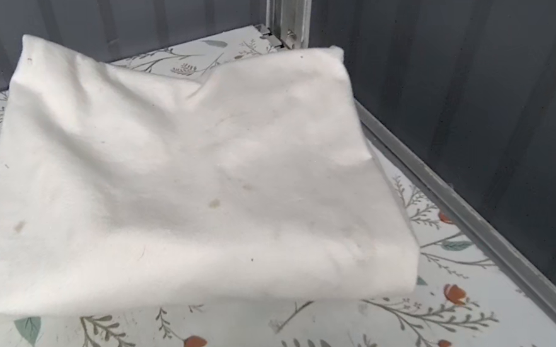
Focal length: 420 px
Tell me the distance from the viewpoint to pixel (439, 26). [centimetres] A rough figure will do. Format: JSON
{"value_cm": 34}
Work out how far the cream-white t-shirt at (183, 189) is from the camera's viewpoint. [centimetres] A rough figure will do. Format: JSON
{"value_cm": 26}
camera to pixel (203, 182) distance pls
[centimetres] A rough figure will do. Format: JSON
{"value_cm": 27}
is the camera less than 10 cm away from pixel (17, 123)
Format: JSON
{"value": false}
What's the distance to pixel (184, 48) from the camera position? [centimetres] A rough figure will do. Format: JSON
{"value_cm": 44}
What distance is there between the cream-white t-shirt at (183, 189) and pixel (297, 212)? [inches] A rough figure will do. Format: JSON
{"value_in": 3}
